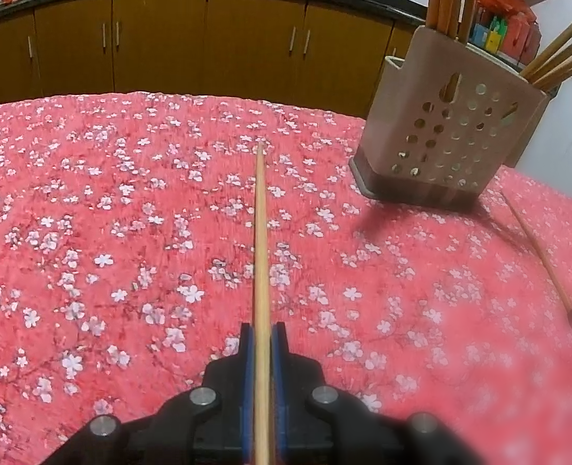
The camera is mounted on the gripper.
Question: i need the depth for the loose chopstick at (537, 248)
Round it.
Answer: About 0.27 m.

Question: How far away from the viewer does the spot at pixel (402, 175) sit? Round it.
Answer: About 0.24 m.

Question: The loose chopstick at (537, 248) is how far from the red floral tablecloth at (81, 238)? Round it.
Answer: About 0.41 m.

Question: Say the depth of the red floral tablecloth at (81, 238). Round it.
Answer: About 0.17 m.

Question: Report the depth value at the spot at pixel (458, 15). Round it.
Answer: About 0.14 m.

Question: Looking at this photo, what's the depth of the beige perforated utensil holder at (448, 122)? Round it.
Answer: About 0.21 m.

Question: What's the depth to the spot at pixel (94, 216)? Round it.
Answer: About 0.18 m.

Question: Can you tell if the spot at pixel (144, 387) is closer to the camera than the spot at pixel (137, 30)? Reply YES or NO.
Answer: YES.

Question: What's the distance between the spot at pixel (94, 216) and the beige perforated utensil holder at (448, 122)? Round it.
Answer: About 0.25 m.

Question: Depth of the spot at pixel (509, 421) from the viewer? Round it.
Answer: About 0.14 m.

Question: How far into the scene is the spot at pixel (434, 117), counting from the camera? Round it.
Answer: About 0.20 m.

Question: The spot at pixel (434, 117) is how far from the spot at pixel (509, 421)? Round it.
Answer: About 0.21 m.

